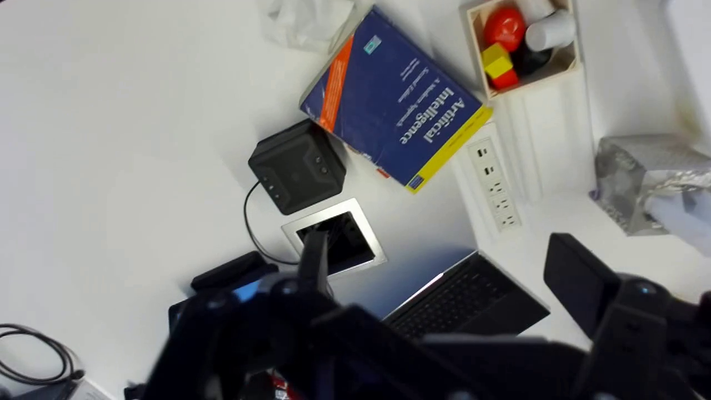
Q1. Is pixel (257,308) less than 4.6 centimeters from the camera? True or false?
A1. false

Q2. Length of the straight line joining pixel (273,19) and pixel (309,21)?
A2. about 5.9 centimeters

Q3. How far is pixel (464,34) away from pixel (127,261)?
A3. about 76.8 centimeters

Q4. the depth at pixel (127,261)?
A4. about 83.7 centimeters

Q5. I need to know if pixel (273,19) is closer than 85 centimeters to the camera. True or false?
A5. true

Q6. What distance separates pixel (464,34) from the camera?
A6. about 60.5 centimeters

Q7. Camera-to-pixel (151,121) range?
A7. about 68.6 centimeters

